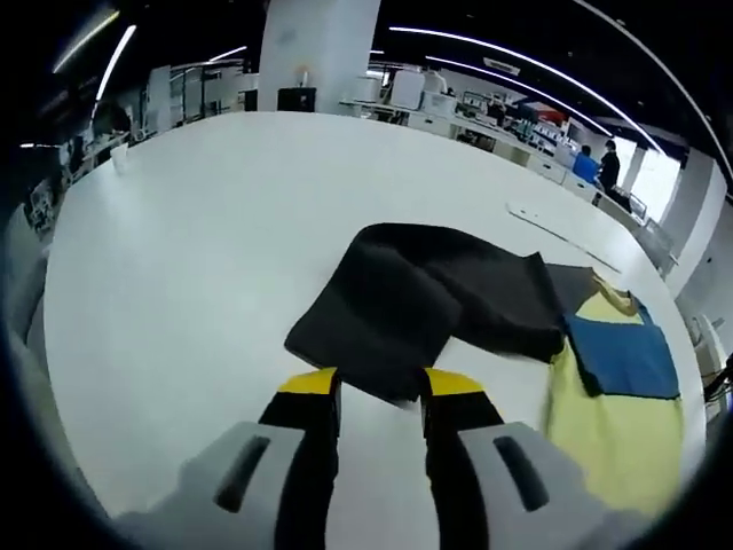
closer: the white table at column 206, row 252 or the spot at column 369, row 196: the white table at column 206, row 252
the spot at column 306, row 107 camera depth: 190 centimetres
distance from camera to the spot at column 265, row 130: 63 centimetres
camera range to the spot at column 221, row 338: 14 centimetres
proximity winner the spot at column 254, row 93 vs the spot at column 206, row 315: the spot at column 206, row 315
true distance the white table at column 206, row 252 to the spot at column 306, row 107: 237 centimetres
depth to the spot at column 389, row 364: 14 centimetres
